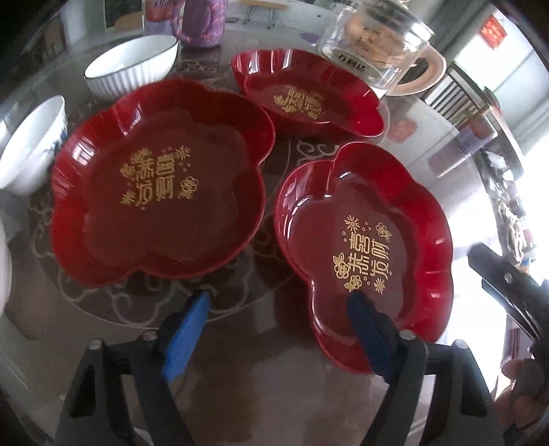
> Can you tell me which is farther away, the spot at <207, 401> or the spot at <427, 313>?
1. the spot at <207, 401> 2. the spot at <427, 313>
2
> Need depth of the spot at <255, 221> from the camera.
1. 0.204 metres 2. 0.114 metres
2
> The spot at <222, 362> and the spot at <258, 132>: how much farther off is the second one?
0.023 metres
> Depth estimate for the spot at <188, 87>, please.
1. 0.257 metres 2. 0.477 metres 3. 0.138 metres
3
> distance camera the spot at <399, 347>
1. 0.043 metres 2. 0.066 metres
2
